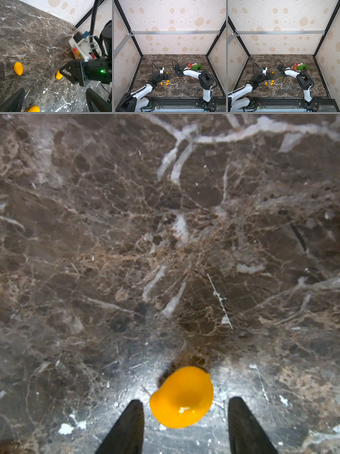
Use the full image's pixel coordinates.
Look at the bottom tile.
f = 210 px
the fruit at (x=181, y=397) real width ... 0.038 metres.
depth of the fruit at (x=181, y=397) ... 0.114 metres.
